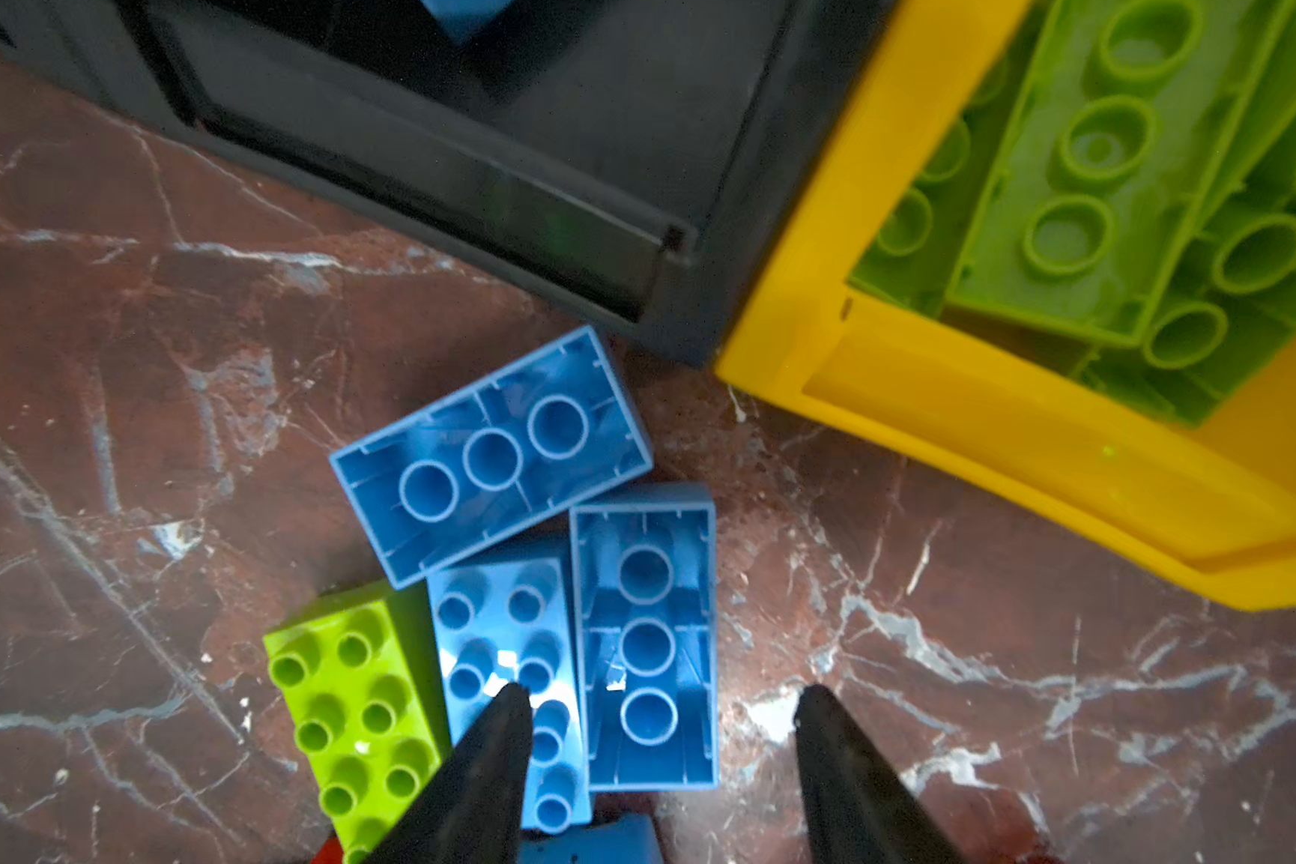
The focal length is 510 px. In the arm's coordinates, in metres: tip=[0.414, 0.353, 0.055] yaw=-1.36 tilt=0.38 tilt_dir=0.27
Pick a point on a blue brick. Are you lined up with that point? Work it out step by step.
Blue brick: pixel (503, 596)
Where the gripper would land: (664, 643)
Offset right in the picture: about -0.038 m
Offset up in the picture: about 0.009 m
Picture right, in the arm's axes = (cos(yaw), sin(yaw)) = (cos(-1.36), sin(-1.36)) = (0.209, -0.978)
Picture up, in the arm's axes = (-sin(yaw), cos(yaw)) = (0.978, 0.209)
Move = offset right * picture right + offset up * picture up = -0.038 * (0.209, -0.978) + 0.009 * (0.978, 0.209) = (0.001, 0.039) m
Goal = tip + move = (0.414, 0.353) + (0.001, 0.039) = (0.415, 0.392) m
Length of the move = sqrt(0.001^2 + 0.039^2) = 0.039 m
Lined up (within 0.02 m)? 0.039 >= 0.02, so no
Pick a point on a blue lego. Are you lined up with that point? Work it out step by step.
Blue lego: pixel (528, 440)
Where the gripper would land: (664, 643)
Offset right in the picture: about -0.031 m
Offset up in the picture: about 0.043 m
Picture right, in the arm's axes = (cos(yaw), sin(yaw)) = (cos(-1.36), sin(-1.36)) = (0.209, -0.978)
Picture up, in the arm's axes = (-sin(yaw), cos(yaw)) = (0.978, 0.209)
Move = offset right * picture right + offset up * picture up = -0.031 * (0.209, -0.978) + 0.043 * (0.978, 0.209) = (0.036, 0.039) m
Goal = tip + move = (0.414, 0.353) + (0.036, 0.039) = (0.450, 0.392) m
Length of the move = sqrt(0.036^2 + 0.039^2) = 0.053 m
Lined up (within 0.02 m)? 0.053 >= 0.02, so no
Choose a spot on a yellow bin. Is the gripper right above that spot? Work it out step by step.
Yellow bin: pixel (1252, 506)
Where the gripper would land: (664, 643)
Offset right in the picture: about 0.101 m
Offset up in the picture: about 0.037 m
Picture right, in the arm's axes = (cos(yaw), sin(yaw)) = (cos(-1.36), sin(-1.36)) = (0.209, -0.978)
Picture up, in the arm's axes = (-sin(yaw), cos(yaw)) = (0.978, 0.209)
Move = offset right * picture right + offset up * picture up = 0.101 * (0.209, -0.978) + 0.037 * (0.978, 0.209) = (0.057, -0.091) m
Goal = tip + move = (0.414, 0.353) + (0.057, -0.091) = (0.471, 0.262) m
Length of the move = sqrt(0.057^2 + (-0.091)^2) = 0.107 m
Lined up (within 0.02 m)? 0.107 >= 0.02, so no
